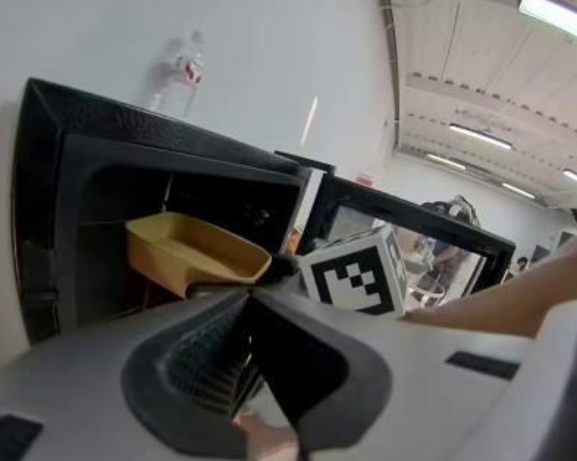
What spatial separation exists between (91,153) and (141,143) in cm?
2.9

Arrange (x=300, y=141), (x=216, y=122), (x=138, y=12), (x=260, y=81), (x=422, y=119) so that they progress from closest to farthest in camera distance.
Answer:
(x=138, y=12) → (x=216, y=122) → (x=260, y=81) → (x=300, y=141) → (x=422, y=119)

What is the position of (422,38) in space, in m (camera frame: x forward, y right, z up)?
(1.816, 1.657, 2.046)

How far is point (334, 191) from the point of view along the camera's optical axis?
0.354 metres

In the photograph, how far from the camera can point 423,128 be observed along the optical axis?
376.7cm

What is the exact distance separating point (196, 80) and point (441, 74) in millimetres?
3571

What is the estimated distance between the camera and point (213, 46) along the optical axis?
1.375ft

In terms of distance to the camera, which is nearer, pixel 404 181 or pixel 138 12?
pixel 138 12

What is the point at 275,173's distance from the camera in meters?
0.267

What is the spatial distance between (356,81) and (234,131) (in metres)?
1.337

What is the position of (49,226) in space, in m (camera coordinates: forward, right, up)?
(0.072, -0.115, -0.005)

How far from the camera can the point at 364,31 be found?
4.100 ft

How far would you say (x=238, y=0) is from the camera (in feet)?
1.291

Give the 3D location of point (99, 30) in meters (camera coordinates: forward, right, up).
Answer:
(0.197, -0.327, 0.345)

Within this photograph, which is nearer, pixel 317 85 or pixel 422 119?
pixel 317 85

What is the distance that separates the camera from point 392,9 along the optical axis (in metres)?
1.365

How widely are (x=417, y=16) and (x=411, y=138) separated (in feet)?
9.226

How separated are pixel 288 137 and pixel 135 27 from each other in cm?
76.1

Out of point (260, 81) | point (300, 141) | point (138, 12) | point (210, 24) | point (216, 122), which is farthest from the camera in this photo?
point (300, 141)

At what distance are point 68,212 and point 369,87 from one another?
2.350 m

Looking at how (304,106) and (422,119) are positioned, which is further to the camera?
(422,119)

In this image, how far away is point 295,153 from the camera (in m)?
1.078

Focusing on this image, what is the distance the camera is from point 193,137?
13.1 cm
